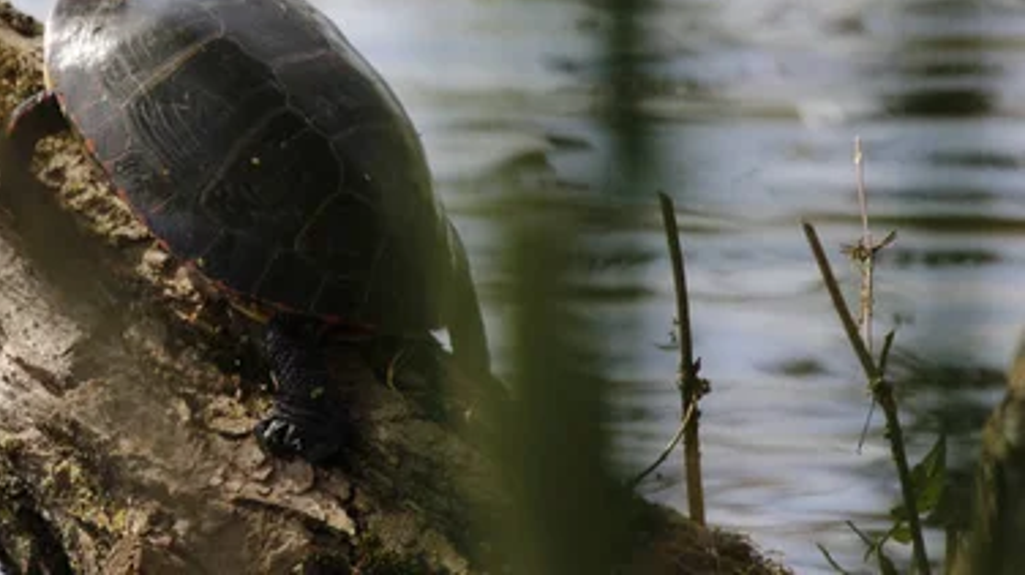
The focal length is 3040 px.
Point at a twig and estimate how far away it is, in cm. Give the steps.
Pixel: (688, 371)
Edge pixels: (666, 194), (699, 524)
Size in pixels = √((699 − 666)² + (524 − 194)²) = 332 px
True size ≈ 8.7 cm
Depth = focal length × true size ÷ size in pixels = 3040 × 8.7 ÷ 332 = 79.7 cm
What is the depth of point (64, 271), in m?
1.035
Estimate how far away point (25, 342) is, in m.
0.994
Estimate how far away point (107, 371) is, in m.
0.976
